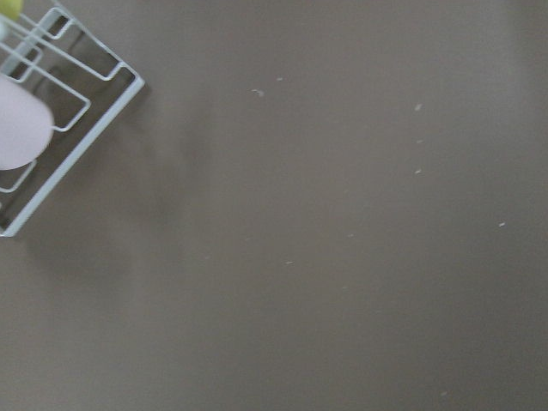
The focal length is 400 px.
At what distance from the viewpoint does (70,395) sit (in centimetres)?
40.5

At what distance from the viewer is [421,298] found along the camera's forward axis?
392 mm

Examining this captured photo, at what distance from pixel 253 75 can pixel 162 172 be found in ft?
0.463

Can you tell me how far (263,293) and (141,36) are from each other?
12.17 inches

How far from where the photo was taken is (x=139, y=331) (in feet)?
1.334

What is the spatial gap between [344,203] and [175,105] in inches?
8.19

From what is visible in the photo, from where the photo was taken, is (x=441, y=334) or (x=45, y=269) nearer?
(x=441, y=334)

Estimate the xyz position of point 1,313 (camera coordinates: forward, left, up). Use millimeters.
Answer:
(418, 287, -114)

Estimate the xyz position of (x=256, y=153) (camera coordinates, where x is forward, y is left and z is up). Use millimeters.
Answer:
(419, 18, 55)

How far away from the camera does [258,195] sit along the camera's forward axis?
414 mm

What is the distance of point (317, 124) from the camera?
41.8 cm

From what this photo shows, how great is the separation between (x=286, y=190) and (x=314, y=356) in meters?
0.167

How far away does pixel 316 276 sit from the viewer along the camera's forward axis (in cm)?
40.1

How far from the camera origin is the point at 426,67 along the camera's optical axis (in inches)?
16.42

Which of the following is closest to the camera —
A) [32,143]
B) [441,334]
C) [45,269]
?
[32,143]

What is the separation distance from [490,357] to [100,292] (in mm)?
394

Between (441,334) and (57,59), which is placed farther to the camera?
(57,59)

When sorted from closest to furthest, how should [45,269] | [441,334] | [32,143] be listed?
[32,143]
[441,334]
[45,269]

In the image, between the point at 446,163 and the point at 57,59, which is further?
the point at 57,59

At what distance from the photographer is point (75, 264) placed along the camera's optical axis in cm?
41.8

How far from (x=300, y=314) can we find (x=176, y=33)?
12.93 inches

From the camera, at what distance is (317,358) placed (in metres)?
0.392

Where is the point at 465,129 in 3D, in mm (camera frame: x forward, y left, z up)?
(407, -195, 77)
